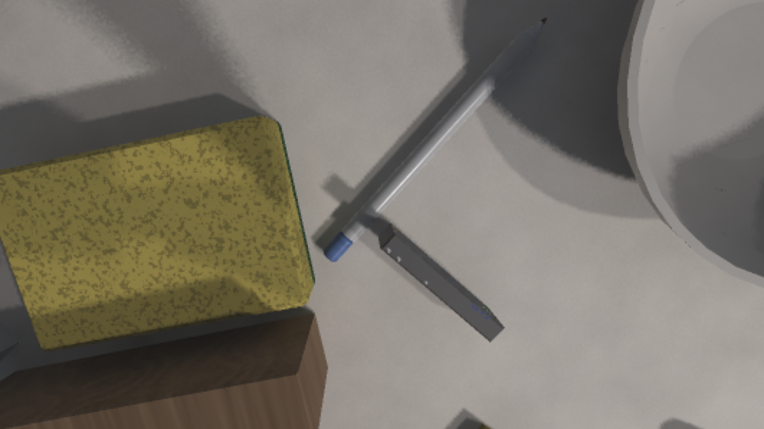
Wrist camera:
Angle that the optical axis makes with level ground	82 degrees
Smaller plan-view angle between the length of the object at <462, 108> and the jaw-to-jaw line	49 degrees
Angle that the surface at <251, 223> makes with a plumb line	90 degrees
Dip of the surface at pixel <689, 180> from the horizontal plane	37 degrees
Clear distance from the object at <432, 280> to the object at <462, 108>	6 mm
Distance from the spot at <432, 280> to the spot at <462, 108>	66 mm
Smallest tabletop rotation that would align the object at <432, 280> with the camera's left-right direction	41 degrees
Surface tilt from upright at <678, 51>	83 degrees
